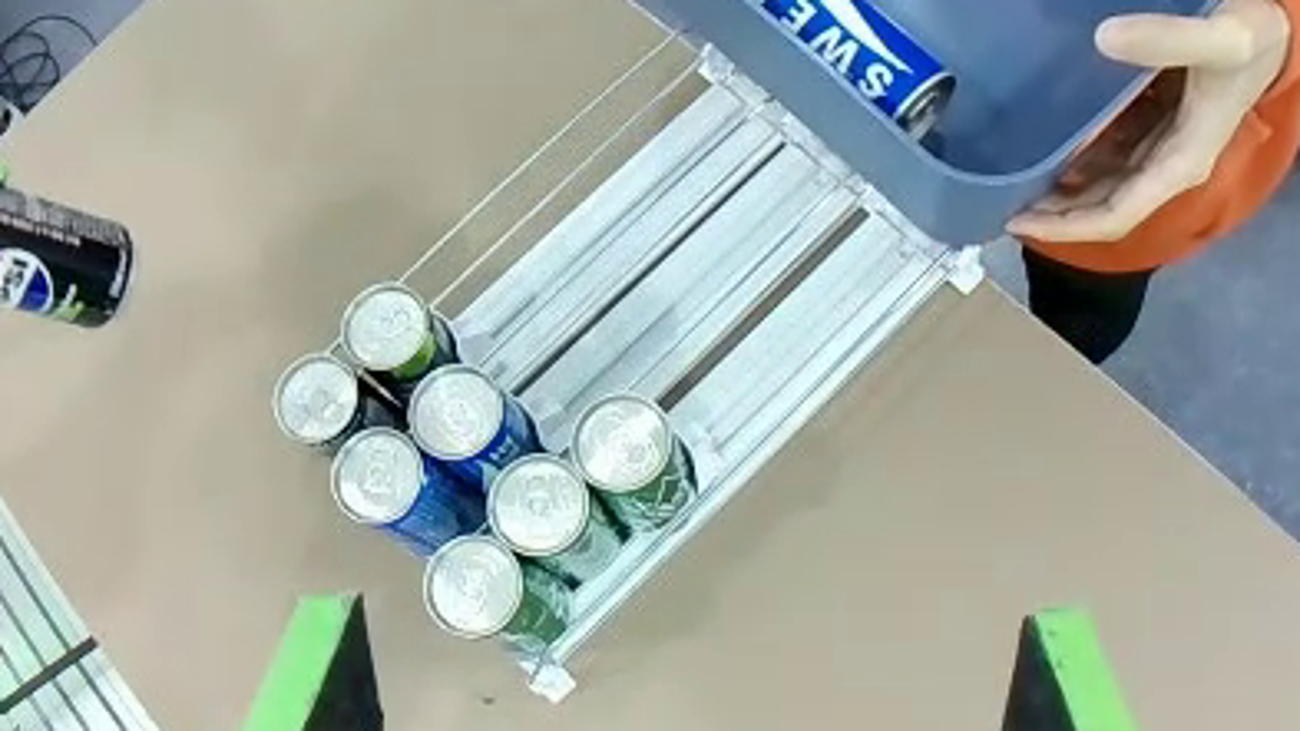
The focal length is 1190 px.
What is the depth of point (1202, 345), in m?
1.62
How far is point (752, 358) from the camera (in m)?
0.74
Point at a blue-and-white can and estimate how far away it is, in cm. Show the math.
Pixel: (385, 484)
Edges: (377, 529), (428, 464)
Span in pixels = sqrt((428 - 377)^2 + (529 - 464)^2) = 83 px
Real span ≈ 4.4 cm
Distance from the camera = focal length * real span / span in pixels = 1190 * 4.4 / 83 = 63.1 cm
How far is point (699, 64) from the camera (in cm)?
82.9
